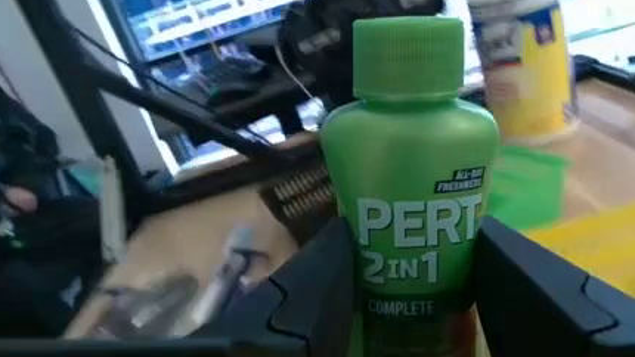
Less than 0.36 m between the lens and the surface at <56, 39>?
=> no
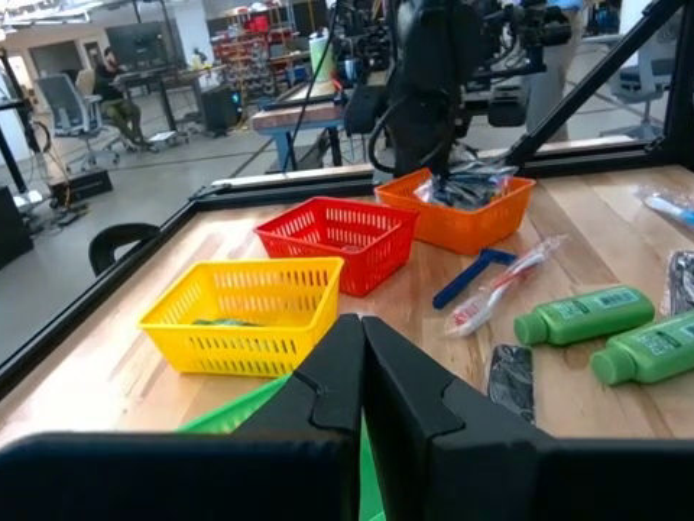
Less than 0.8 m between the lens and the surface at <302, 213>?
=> yes
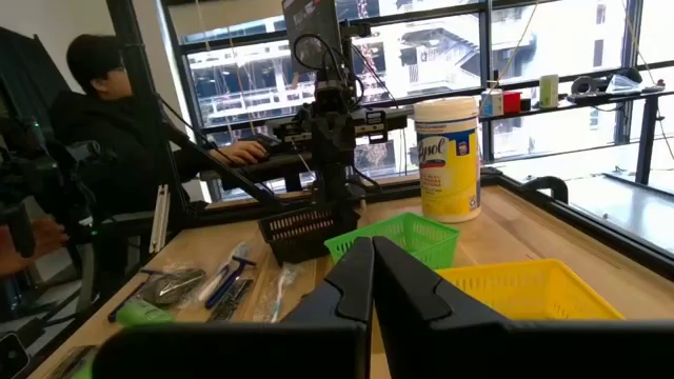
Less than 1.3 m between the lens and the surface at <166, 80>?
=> no
